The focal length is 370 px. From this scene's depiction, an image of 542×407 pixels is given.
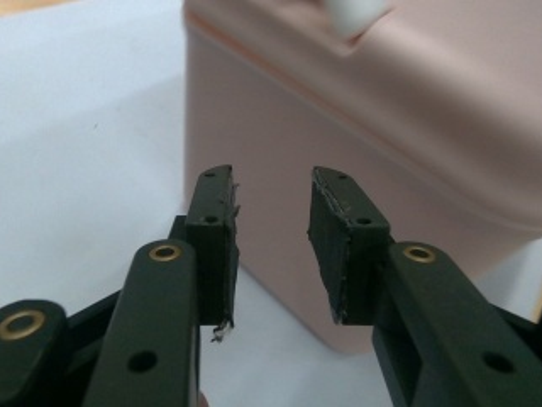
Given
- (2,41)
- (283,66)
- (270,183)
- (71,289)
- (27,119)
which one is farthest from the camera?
(2,41)

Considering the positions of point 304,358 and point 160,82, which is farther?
point 160,82

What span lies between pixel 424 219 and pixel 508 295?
0.596 feet

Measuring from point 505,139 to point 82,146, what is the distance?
0.256 m

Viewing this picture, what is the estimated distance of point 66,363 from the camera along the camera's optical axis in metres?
0.059

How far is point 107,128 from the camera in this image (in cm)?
27.6

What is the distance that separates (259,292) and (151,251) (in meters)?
0.149

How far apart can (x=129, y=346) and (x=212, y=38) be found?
0.121m

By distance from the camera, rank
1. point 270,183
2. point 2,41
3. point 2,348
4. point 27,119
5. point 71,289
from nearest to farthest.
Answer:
point 2,348
point 270,183
point 71,289
point 27,119
point 2,41

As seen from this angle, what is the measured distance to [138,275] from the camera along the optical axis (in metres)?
0.066

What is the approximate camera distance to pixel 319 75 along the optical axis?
11.9cm

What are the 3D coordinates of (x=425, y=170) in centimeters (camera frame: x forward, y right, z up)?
(11.4, 4.7, 1.0)

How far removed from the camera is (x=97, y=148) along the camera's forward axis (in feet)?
0.857

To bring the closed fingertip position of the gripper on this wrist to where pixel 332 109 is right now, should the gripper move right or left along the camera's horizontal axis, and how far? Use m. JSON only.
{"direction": "right", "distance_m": 0.022}

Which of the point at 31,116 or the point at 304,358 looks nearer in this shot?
the point at 304,358

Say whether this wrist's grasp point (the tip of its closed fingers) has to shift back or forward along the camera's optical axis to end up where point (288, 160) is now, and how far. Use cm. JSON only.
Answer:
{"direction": "forward", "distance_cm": 4.3}

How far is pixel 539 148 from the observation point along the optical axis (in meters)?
0.096

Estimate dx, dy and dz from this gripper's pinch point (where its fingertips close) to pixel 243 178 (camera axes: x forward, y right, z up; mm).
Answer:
(66, -12, 7)

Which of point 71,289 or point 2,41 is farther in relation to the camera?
point 2,41

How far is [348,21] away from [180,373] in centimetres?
10.1

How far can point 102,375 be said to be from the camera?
0.047m

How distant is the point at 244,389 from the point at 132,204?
13.2 cm

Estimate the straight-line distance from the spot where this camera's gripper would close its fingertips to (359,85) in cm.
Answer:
4.3

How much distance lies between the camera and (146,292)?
62 millimetres

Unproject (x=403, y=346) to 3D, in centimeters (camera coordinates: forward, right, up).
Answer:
(7.1, 2.5, -2.7)

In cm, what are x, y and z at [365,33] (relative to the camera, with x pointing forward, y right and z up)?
(10.8, 2.7, 4.9)

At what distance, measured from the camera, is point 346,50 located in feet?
0.363
